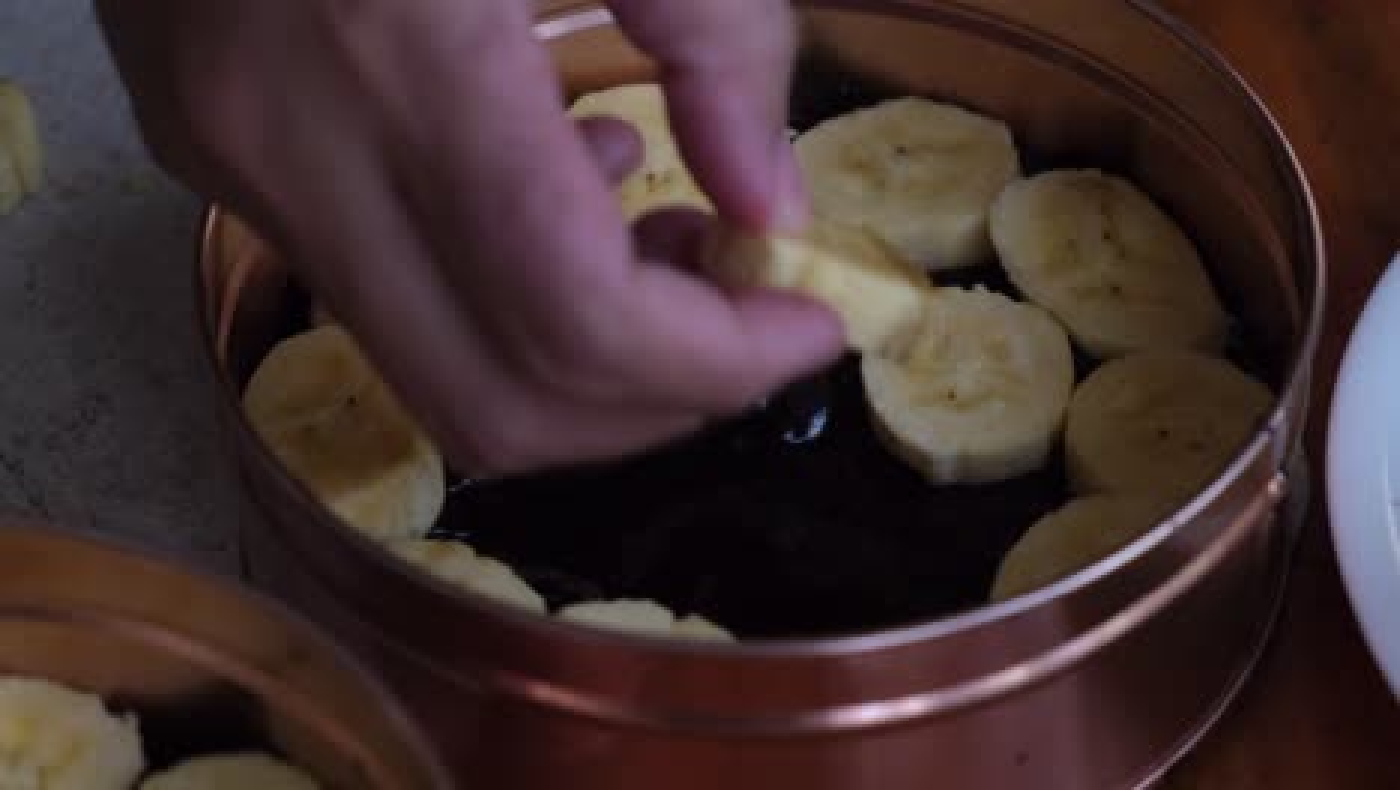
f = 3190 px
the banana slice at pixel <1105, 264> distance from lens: 458 millimeters
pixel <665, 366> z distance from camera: 332 millimeters
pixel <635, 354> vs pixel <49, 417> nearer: pixel <635, 354>
